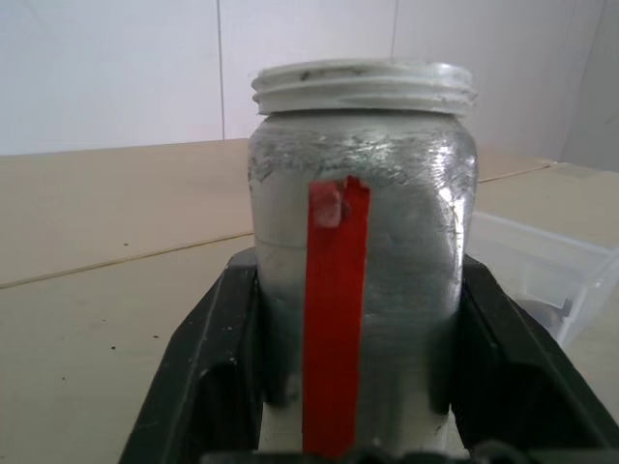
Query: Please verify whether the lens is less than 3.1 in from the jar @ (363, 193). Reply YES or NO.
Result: YES
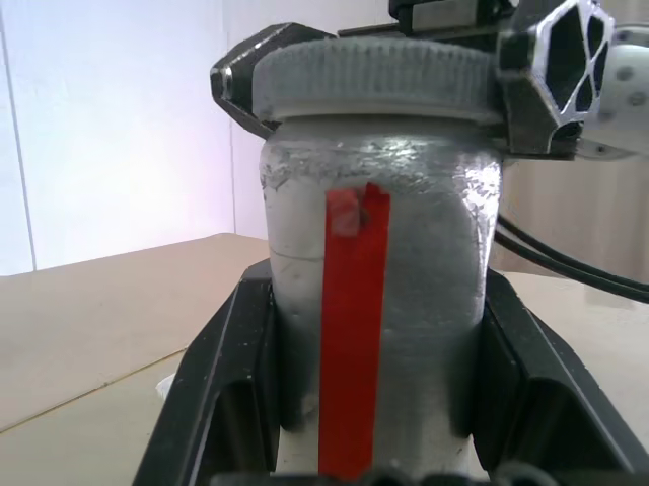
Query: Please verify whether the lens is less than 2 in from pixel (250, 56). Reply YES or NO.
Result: NO
